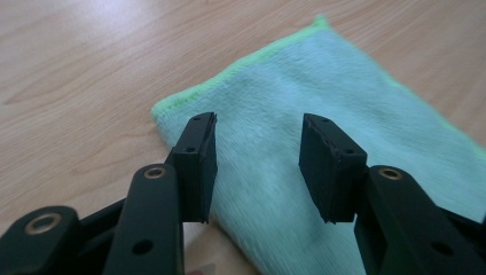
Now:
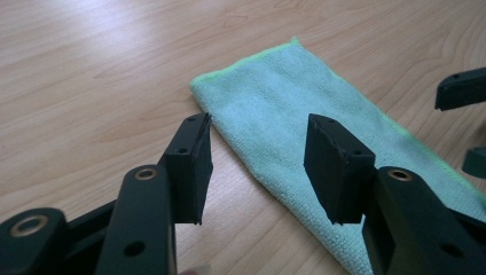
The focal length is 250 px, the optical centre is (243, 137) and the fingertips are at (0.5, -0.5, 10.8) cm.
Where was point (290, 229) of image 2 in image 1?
out of view
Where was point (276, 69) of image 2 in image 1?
[293, 74]
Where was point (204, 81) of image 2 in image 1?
[174, 108]
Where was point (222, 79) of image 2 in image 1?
[204, 101]
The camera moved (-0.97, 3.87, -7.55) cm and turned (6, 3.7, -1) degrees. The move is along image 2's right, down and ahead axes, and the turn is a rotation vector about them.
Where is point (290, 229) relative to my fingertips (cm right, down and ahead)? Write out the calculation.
Match in image 1: out of view, so can't triangulate
Estimated depth ~ 15.2 cm
Right of the camera = (x - centre x) * depth / focal length = (290 - 243) * 15.2 / 250 = 2.9 cm
Down from the camera = (y - centre y) * depth / focal length = (229 - 137) * 15.2 / 250 = 5.6 cm
Offset = (right, down, depth) - fingertips = (2.9, 5.6, 15.2) - (0.5, -0.5, 10.8) = (2.4, 6.1, 4.4) cm
Between the fingers? no
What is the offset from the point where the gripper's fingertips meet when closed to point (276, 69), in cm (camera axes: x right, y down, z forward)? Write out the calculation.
Match in image 1: (293, 74)
Lens distortion: small
Without the rotation = (293, 74) rotated by (-6, -3.7, 1) degrees = (276, 102)
Shift in y = 102 - 69 = 33 px
Pixels from centre = 102 - 137 = -35 px
Depth = (focal length * move down - pixels from centre * move ahead) / shift = (250 * 3.87 - (-35) * (-7.55)) / 33 = (967.5 - 264.25) / 33 = 703.25 / 33 = 21.3 cm
Right of the camera = (x - centre x) * depth / focal length = (276 - 243) * 21.3 / 250 = 2.8 cm
Down from the camera = (y - centre y) * depth / focal length = (69 - 137) * 21.3 / 250 = -5.8 cm
Offset = (right, down, depth) - fingertips = (2.8, -5.8, 21.3) - (0.5, -0.5, 10.8) = (2.3, -5.3, 10.5) cm
Between the fingers? no
